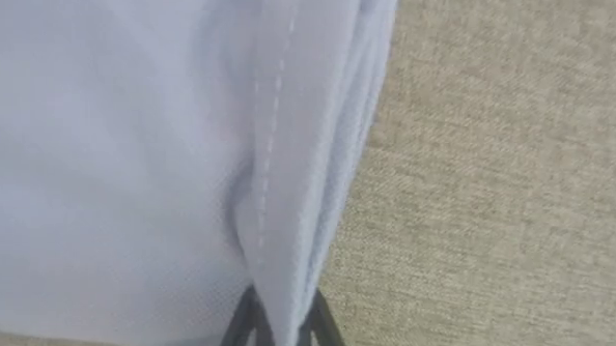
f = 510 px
Quick one: depth of the surface at column 600, row 197? Tell me briefly.

13.3 cm or so.

Quick one: depth of the surface at column 40, row 4? Tell me briefly.

11.3 cm or so.

Quick one: depth of the surface at column 368, row 272? Tell me briefly.

12.5 cm or so.

Quick one: depth of the surface at column 503, row 329? Tell me briefly.

13.0 cm or so.

Quick one: depth of the surface at column 194, row 343? Tell me briefly.

11.7 cm or so.

Quick one: depth of the surface at column 126, row 168? Tell me briefly.

10.8 cm or so.

Say the depth of the surface at column 403, row 172. Tell me briefly.

It's about 12.7 cm away.

